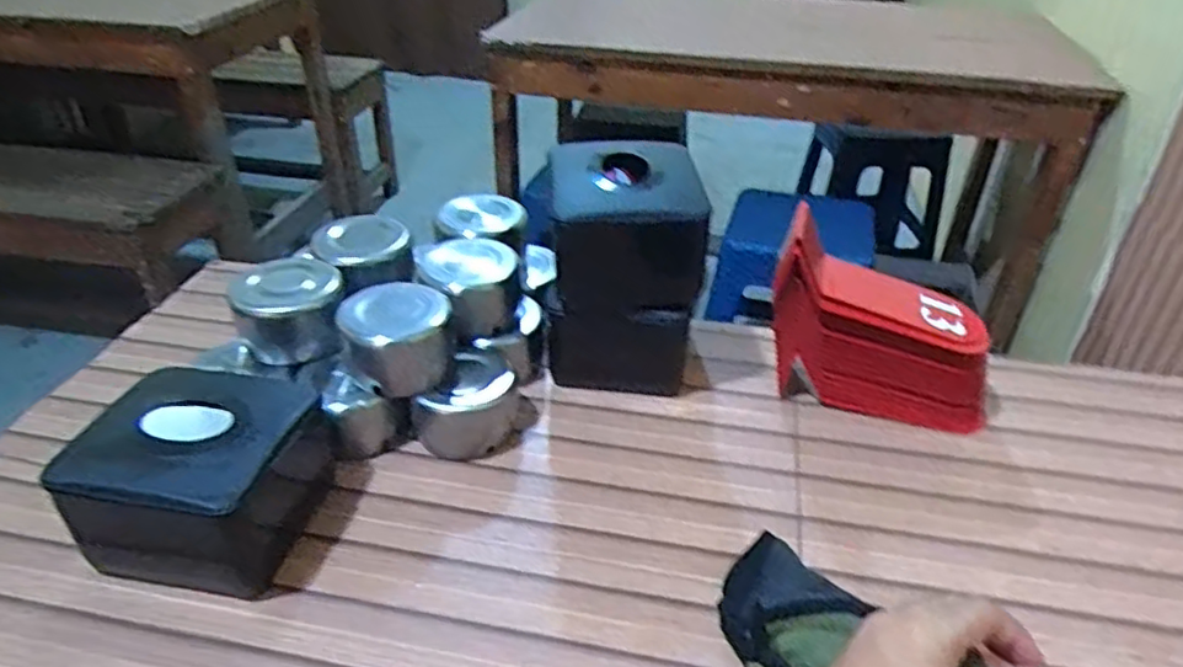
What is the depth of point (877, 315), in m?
0.571
